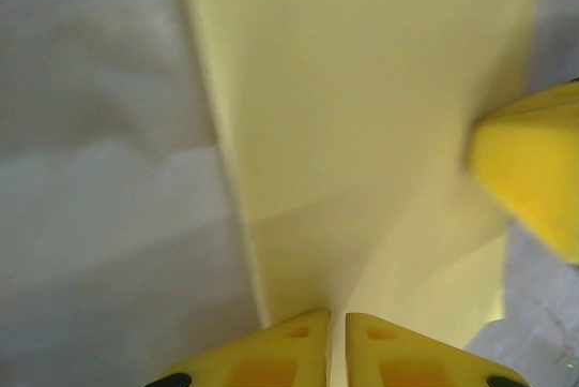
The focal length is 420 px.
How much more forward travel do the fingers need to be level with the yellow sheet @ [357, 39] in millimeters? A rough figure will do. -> 13 mm.
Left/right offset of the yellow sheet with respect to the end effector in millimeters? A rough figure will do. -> 3 mm right.
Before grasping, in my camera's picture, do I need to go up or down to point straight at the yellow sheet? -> Up.
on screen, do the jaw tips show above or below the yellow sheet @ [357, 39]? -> Below.
